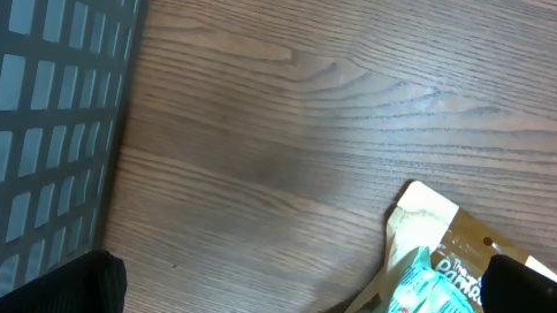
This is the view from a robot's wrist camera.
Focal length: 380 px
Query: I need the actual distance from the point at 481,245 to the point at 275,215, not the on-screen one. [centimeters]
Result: 17.5 centimeters
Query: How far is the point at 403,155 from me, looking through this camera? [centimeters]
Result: 32.3 centimeters
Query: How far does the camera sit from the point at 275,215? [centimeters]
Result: 34.2 centimeters
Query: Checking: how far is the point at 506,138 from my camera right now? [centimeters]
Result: 31.2 centimeters
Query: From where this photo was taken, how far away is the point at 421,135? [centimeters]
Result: 31.9 centimeters
